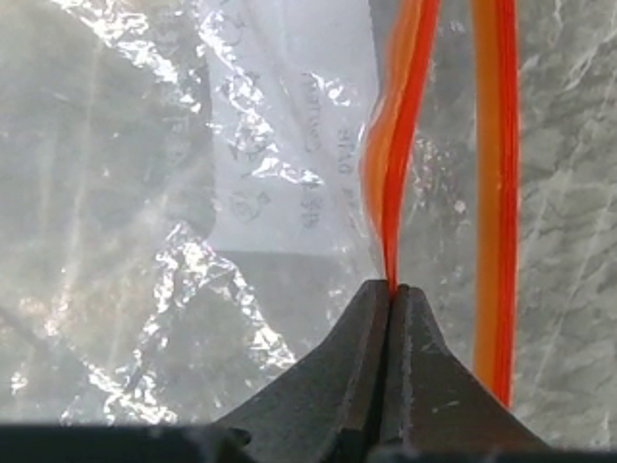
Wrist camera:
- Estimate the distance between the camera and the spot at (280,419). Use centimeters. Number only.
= 8.3
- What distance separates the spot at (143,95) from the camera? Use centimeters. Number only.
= 29.2
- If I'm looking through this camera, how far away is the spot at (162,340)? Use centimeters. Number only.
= 31.6
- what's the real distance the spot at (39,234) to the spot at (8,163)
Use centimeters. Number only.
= 2.8
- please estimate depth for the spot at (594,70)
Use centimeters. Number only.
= 30.1
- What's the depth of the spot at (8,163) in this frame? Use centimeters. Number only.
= 29.5
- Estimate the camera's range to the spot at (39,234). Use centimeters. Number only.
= 30.2
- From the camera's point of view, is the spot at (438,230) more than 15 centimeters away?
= Yep
